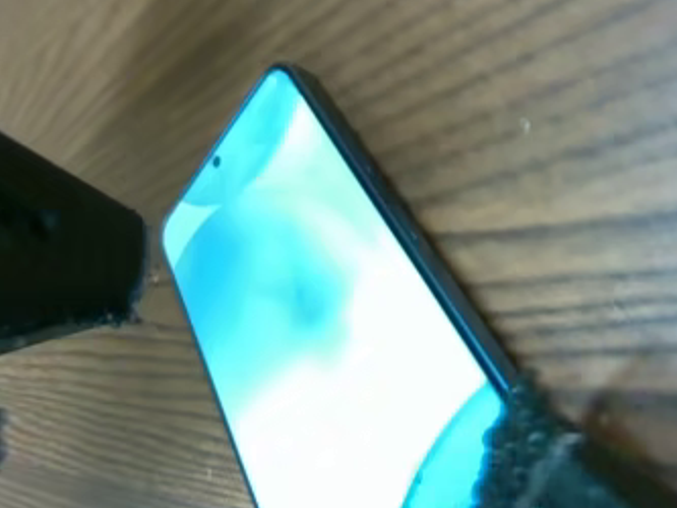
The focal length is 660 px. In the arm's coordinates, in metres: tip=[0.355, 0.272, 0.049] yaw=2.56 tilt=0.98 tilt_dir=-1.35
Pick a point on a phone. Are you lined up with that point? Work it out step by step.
Phone: at (352, 356)
Going straight down, the gripper lands at: (443, 393)
Error right in the picture ≈ -0.022 m
Error up in the picture ≈ 0.006 m
Picture right, in the arm's axes = (cos(yaw), sin(yaw)) = (cos(2.56), sin(2.56)) = (-0.836, 0.549)
Picture up, in the arm's axes = (-sin(yaw), cos(yaw)) = (-0.549, -0.836)
Move = error right × picture right + error up × picture up = -0.022 × (-0.836, 0.549) + 0.006 × (-0.549, -0.836) = (0.015, -0.017) m
Goal = tip + move = (0.355, 0.272) + (0.015, -0.017) = (0.370, 0.255) m
Distance to move = √(0.015² + (-0.017)²) = 0.023 m
Lined up (within 0.02 m)? 0.023 ≥ 0.02, so no
